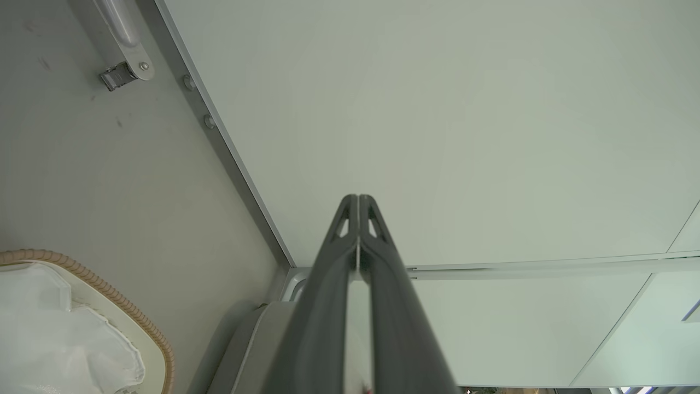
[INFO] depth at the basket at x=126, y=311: 13 in
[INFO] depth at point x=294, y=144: 25 in
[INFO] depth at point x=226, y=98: 23 in
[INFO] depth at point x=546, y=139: 21 in
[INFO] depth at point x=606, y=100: 18 in
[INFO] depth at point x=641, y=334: 32 in
